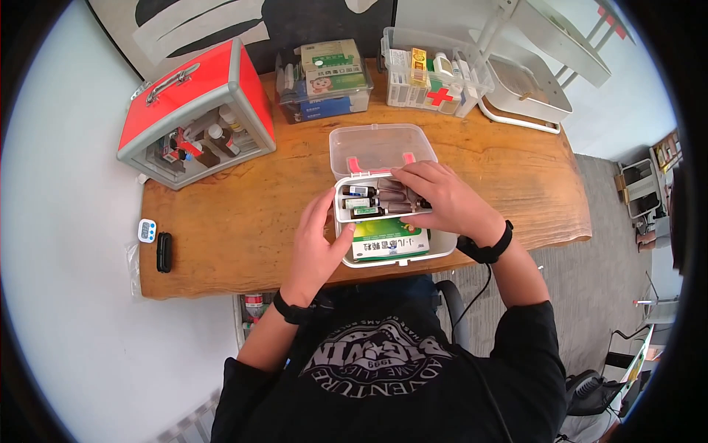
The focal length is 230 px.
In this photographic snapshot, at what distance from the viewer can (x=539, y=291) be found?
259 millimetres

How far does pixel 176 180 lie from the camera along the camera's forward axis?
1.733 ft

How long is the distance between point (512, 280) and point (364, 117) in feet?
1.63

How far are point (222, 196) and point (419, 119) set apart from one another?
54.8cm

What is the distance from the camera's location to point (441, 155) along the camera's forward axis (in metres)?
0.52

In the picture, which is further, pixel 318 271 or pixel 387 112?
pixel 387 112

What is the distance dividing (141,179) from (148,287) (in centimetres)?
35.5

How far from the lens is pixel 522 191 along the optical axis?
48.8 cm

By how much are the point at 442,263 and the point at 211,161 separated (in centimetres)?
61.6

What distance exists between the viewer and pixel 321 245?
34.2cm

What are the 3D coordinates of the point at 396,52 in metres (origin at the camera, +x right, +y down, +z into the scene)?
(0.144, -0.442, 0.478)

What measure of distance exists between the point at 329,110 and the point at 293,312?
17.99 inches

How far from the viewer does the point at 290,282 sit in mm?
349

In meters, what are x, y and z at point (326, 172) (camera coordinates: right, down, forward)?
(-0.038, -0.103, 0.518)

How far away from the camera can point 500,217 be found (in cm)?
30.0

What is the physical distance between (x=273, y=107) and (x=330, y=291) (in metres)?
0.53

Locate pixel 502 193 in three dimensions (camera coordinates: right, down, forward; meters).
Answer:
(0.424, -0.062, 0.490)

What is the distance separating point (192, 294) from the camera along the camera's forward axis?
0.47 m

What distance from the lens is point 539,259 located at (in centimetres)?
115.8

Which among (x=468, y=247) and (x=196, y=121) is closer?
(x=468, y=247)
